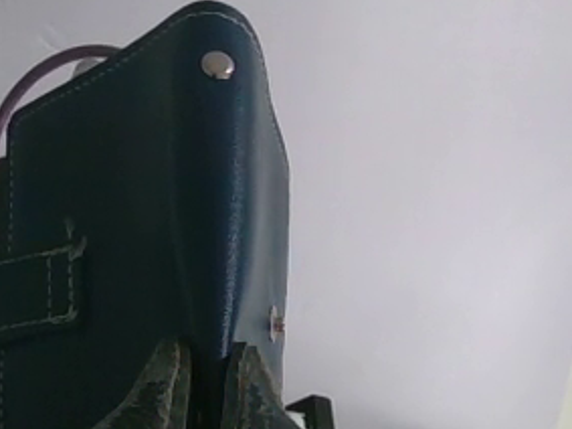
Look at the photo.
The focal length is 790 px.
Q: does pixel (324, 316) sit closer to the lens than pixel (51, 262) does
Yes or no?
A: No
Q: What is the depth value of pixel (108, 17)?
A: Approximately 75.9cm
Q: how far away is pixel (336, 231) from the camera in this shot
A: Approximately 87.4cm
Q: Could you work out the distance between pixel (324, 316) and pixel (360, 255)?
A: Approximately 8.0cm
